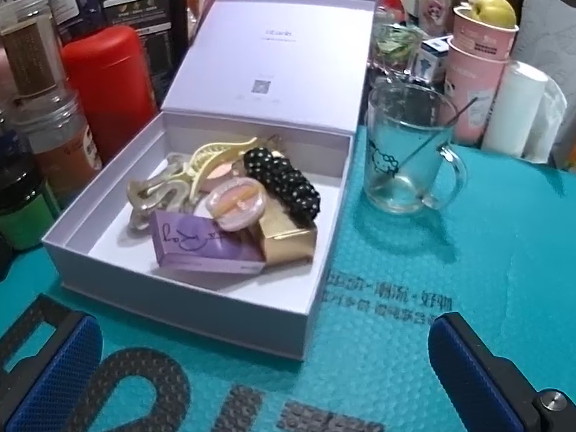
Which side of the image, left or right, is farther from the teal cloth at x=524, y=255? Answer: left
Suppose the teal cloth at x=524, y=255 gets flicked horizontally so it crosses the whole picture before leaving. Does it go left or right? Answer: left
